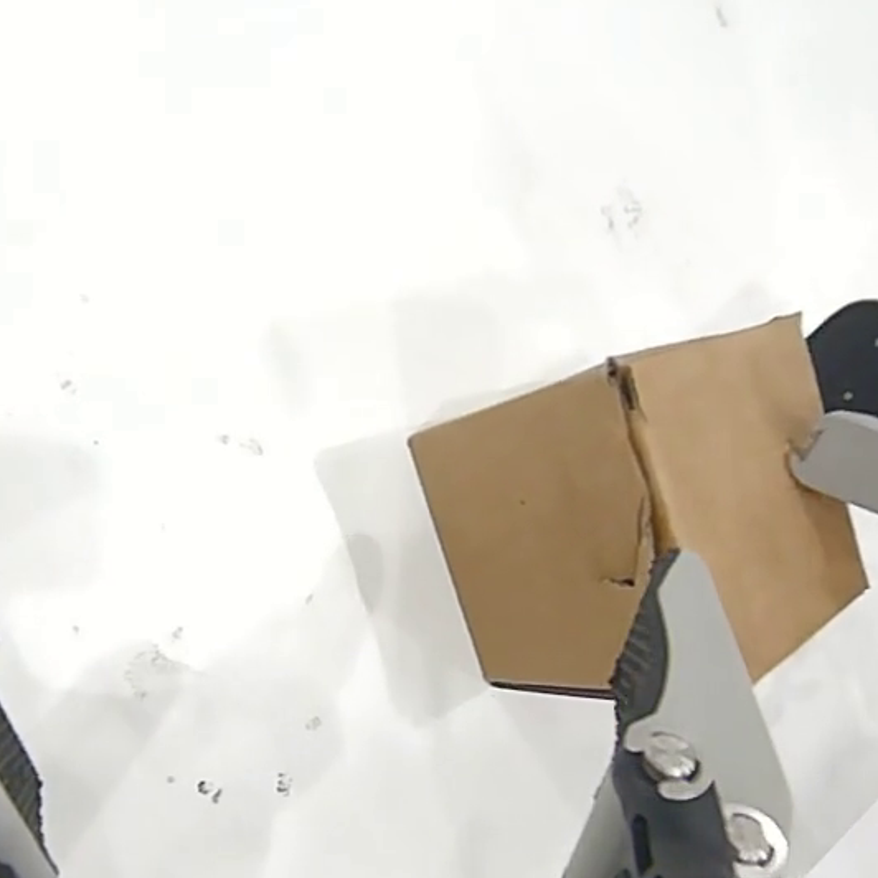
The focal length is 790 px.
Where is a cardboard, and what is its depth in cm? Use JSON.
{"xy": [555, 497], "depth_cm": 20.2}
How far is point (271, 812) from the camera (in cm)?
21.0
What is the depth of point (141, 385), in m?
0.202
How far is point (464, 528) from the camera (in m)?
0.233
